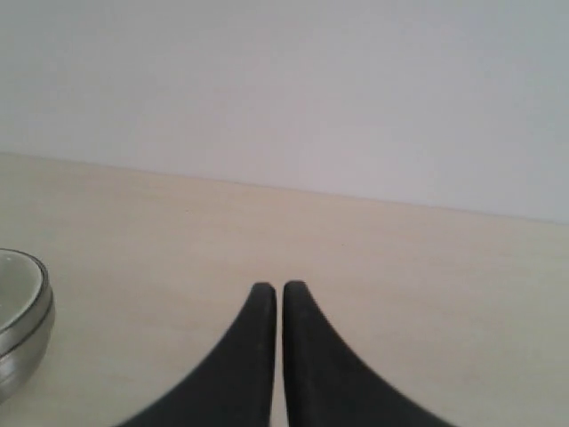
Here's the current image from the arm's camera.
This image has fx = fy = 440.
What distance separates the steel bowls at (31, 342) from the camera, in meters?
0.307 m
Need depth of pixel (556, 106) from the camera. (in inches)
22.8 in
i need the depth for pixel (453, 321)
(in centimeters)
44.7 cm
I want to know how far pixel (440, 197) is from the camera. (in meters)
0.669 m
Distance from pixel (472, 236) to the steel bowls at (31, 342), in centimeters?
53.6 cm
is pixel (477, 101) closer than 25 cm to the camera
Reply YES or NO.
NO
